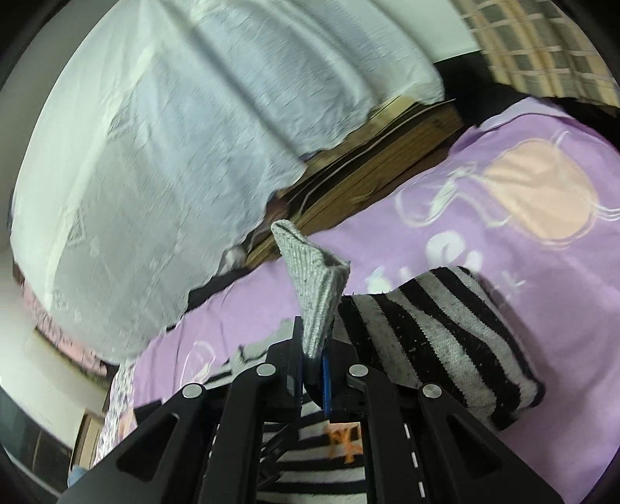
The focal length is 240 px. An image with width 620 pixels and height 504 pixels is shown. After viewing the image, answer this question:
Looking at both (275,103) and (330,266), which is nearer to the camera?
(330,266)

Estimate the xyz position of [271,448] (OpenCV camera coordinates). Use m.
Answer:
(-0.033, 0.154, 0.153)

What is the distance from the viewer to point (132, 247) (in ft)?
2.021

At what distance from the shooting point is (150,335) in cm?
79.4

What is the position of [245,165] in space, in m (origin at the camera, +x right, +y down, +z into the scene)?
(-0.149, -0.223, 0.498)

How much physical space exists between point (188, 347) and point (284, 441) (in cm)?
46.0

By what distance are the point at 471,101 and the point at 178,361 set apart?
1042mm

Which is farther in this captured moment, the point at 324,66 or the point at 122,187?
the point at 122,187

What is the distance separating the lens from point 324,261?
0.288 ft

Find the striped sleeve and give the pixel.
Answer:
[433,330]

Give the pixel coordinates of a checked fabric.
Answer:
[543, 50]

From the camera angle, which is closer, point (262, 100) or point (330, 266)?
point (330, 266)

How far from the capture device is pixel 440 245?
9.11 inches

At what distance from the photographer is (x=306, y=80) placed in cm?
40.7

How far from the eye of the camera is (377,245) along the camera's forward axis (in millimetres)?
301

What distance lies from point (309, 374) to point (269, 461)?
122 mm

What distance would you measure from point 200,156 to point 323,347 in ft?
1.827

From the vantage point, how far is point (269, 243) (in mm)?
620

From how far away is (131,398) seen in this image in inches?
24.17
